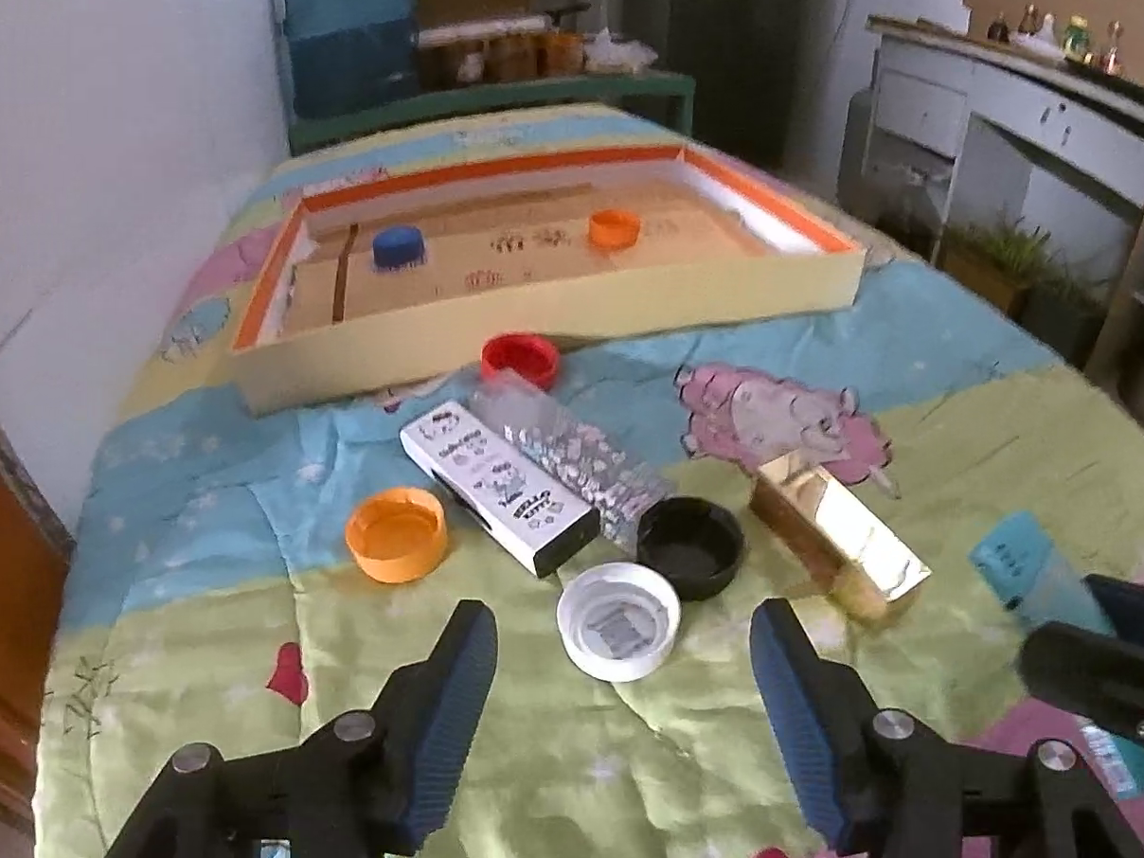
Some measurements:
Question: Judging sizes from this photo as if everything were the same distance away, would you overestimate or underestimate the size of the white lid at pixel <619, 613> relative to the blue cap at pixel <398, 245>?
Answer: overestimate

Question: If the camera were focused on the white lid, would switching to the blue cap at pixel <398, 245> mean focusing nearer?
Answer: no

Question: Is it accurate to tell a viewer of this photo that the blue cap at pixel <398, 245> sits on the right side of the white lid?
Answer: no

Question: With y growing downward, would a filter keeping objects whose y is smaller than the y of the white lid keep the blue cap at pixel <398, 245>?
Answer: yes

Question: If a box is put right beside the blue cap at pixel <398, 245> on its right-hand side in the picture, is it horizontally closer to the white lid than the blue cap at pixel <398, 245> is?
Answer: yes

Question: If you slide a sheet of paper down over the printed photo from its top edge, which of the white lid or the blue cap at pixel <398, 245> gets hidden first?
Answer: the blue cap

